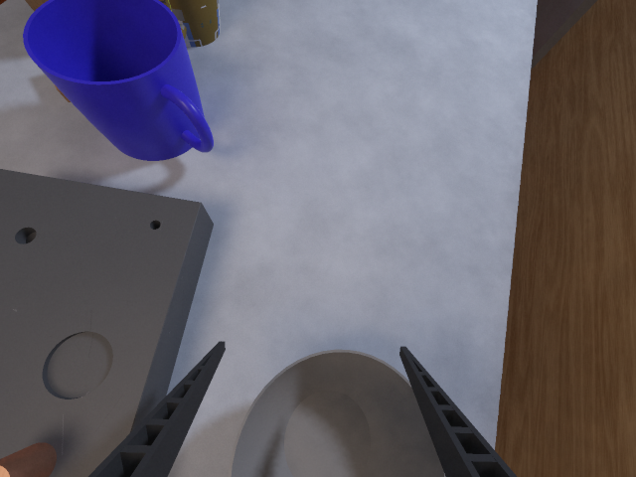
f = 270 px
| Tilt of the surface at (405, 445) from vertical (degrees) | 35 |
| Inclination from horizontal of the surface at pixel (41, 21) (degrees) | 90 |
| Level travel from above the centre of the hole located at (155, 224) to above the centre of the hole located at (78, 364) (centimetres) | 9 |
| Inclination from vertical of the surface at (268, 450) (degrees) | 38 |
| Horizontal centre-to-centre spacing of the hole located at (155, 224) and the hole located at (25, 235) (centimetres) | 8 |
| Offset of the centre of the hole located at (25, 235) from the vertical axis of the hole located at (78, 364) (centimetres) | 9 |
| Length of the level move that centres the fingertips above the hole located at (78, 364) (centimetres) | 14 |
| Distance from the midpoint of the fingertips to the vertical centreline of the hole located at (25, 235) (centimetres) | 20 |
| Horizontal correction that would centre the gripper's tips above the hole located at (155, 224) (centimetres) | 14 |
